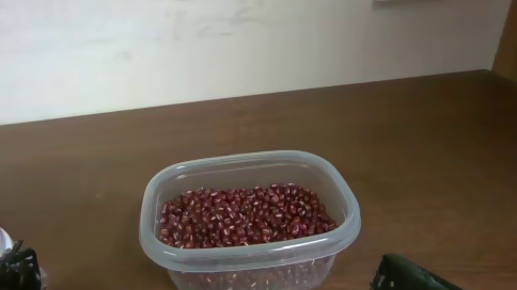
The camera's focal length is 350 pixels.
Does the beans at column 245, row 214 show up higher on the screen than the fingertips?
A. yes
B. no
A.
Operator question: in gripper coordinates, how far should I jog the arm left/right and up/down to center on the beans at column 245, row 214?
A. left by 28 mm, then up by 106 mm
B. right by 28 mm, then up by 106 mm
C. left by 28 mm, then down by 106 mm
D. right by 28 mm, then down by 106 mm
D.
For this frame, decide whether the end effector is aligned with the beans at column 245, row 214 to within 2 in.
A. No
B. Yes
A.
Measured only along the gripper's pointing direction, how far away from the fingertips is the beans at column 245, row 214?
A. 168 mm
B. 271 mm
A.
